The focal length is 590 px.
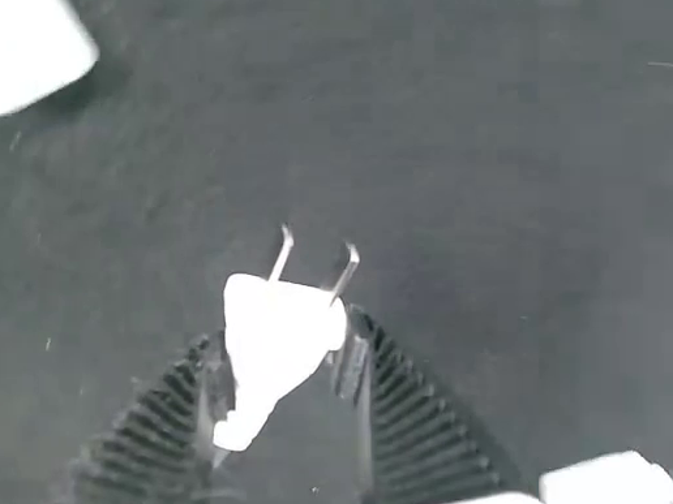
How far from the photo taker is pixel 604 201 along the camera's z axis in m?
0.231

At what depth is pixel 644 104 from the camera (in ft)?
0.726

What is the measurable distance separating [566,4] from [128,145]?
0.498 feet

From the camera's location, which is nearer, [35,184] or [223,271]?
[35,184]

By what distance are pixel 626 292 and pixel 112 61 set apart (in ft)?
0.699

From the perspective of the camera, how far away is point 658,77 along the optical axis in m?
0.219

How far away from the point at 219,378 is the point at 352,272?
110 millimetres

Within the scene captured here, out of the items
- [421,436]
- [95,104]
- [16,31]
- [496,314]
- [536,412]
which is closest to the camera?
[421,436]

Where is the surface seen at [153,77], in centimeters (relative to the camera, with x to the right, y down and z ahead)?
(-5.6, -5.4, 18.2)

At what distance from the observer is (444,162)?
21.2cm

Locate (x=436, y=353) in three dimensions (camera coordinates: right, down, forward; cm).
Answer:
(4.0, 4.1, 23.9)

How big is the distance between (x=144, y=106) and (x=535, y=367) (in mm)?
185

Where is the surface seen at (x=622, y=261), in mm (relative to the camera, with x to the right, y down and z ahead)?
(115, 4, 243)

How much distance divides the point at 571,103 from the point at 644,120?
31mm

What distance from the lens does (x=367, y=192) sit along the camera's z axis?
20.9 centimetres

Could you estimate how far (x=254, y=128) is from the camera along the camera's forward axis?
7.61 inches

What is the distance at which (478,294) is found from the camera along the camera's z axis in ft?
0.766

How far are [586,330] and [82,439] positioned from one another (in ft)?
0.670

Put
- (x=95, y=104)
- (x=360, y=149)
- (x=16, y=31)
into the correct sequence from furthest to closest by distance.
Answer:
(x=360, y=149) > (x=95, y=104) > (x=16, y=31)

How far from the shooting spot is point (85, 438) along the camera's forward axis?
0.217 meters

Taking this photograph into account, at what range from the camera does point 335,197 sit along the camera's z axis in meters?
0.207

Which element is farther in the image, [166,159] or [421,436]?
[166,159]

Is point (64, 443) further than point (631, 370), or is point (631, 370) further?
point (631, 370)
